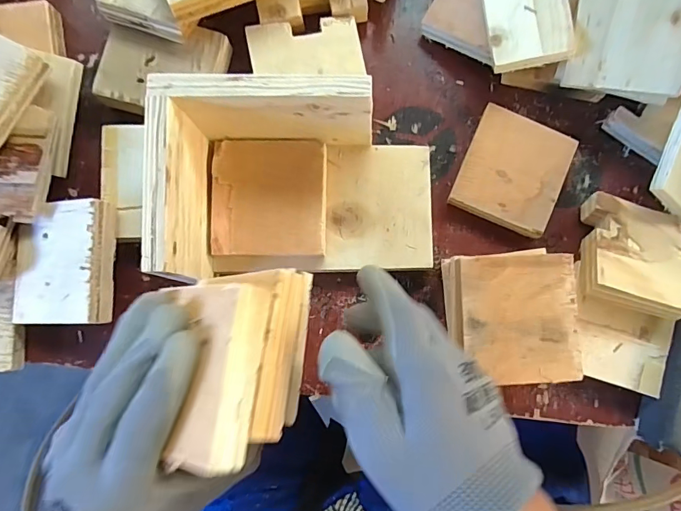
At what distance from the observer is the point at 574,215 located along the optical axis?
0.362 m

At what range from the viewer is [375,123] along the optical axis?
1.253 ft

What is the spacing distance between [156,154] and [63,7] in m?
0.227

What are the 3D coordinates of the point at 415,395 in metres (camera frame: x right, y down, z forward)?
(0.039, 0.071, 0.210)

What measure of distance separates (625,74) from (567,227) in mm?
126

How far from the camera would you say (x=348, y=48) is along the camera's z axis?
14.67 inches

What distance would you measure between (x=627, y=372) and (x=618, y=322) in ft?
0.135

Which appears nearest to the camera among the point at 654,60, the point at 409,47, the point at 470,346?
the point at 470,346

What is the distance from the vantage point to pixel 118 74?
37.7 centimetres

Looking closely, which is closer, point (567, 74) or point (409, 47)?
point (567, 74)

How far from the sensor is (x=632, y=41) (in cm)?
32.0

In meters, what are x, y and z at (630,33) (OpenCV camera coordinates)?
(0.226, -0.172, 0.320)

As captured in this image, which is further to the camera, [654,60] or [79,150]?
[79,150]

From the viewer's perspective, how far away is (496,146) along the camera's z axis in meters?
0.357

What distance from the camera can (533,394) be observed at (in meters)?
0.343

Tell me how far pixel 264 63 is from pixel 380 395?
289mm

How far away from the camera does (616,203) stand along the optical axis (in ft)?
1.104

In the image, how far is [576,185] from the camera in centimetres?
36.6

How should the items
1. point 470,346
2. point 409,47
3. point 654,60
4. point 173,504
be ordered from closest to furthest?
point 173,504 → point 470,346 → point 654,60 → point 409,47

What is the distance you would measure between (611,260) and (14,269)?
461 mm

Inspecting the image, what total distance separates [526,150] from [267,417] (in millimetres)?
293

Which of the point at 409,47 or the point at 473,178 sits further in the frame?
the point at 409,47

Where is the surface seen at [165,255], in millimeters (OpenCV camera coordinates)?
(-107, 1, 285)
